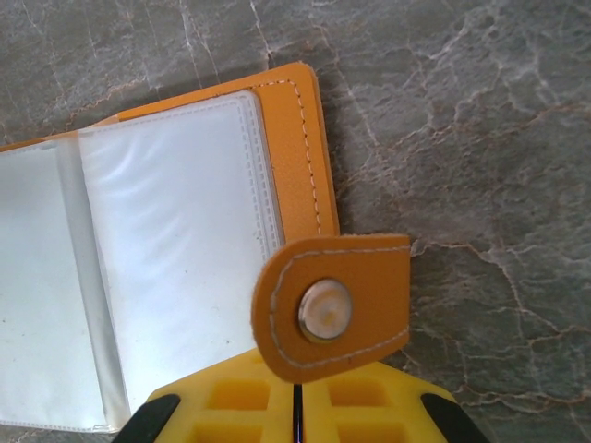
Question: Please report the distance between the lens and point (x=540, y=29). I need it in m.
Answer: 0.067 m

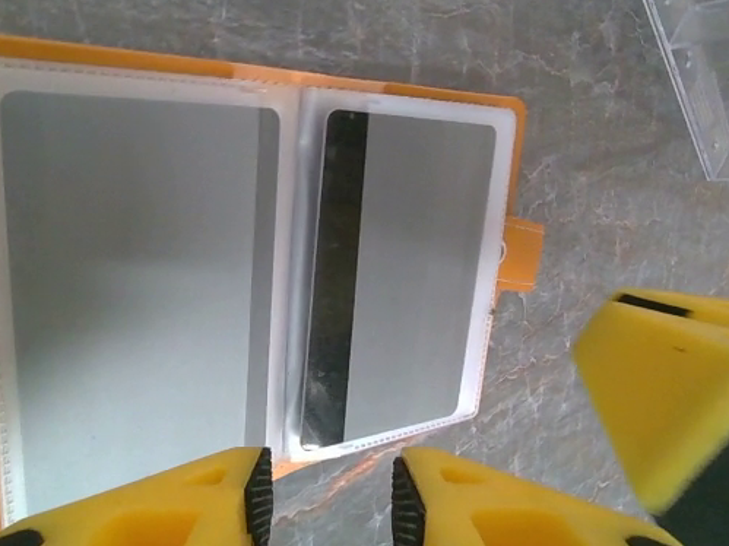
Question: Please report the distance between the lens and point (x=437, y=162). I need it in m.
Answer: 0.150 m

